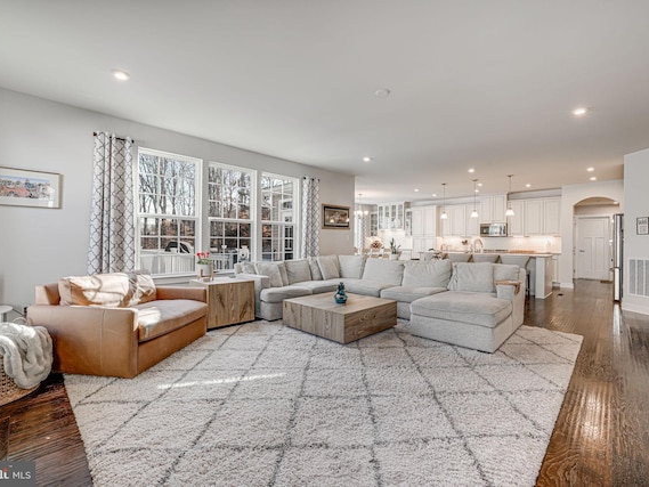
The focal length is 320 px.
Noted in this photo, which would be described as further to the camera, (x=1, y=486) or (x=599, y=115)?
(x=599, y=115)

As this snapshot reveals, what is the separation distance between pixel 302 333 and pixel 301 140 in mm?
2939

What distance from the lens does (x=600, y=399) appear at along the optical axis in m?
2.34

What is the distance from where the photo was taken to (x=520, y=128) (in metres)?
4.28

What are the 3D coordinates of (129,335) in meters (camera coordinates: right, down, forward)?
(-1.58, 0.75, 2.56)

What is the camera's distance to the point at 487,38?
239 cm

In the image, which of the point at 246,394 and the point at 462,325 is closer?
the point at 246,394

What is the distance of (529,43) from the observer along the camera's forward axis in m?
2.45

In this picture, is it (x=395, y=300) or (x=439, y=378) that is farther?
(x=395, y=300)

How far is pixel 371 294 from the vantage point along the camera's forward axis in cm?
500

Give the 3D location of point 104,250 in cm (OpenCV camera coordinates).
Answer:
(-272, 8, 389)

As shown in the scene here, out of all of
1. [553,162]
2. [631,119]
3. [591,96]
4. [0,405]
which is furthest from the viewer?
[553,162]

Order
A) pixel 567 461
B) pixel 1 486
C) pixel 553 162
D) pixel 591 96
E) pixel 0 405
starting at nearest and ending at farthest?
1. pixel 1 486
2. pixel 567 461
3. pixel 0 405
4. pixel 591 96
5. pixel 553 162

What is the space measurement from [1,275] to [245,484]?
3661 mm

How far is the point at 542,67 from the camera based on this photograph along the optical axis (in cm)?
279

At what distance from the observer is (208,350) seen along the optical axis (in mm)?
3283

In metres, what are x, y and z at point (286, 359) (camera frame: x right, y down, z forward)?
(-0.36, 1.11, 3.02)

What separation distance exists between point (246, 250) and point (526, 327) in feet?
14.3

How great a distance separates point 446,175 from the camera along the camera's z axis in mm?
7395

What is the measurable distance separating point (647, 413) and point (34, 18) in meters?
5.03

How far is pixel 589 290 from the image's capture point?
770 cm

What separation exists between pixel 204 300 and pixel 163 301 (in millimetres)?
439

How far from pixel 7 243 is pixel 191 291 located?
1928 millimetres
